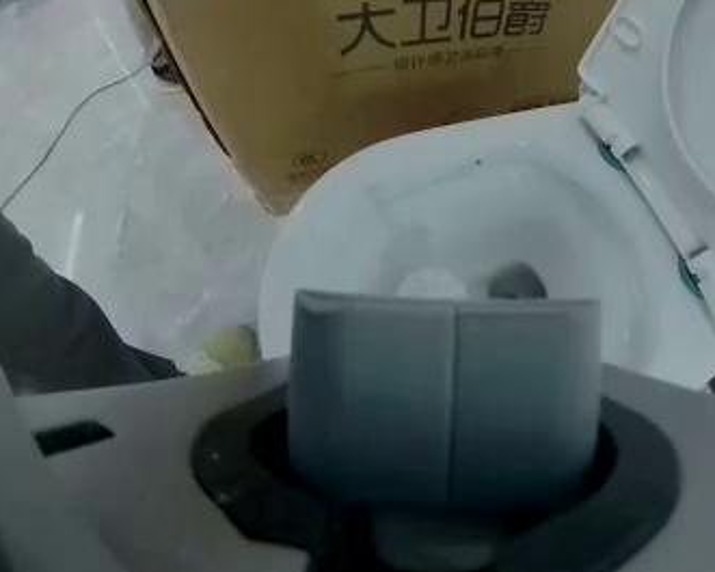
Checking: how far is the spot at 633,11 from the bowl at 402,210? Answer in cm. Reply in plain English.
The estimated distance from the bowl at 402,210 to the spot at 633,11 is 33.5 centimeters.
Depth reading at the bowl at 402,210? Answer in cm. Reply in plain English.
The distance from the camera to the bowl at 402,210 comes out to 37.8 centimeters.
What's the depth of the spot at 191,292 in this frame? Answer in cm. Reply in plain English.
The range from the camera to the spot at 191,292 is 73.8 centimeters.
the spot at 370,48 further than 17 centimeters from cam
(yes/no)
yes
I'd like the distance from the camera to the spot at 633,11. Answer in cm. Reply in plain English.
The camera sees the spot at 633,11 at a depth of 15.9 centimeters.
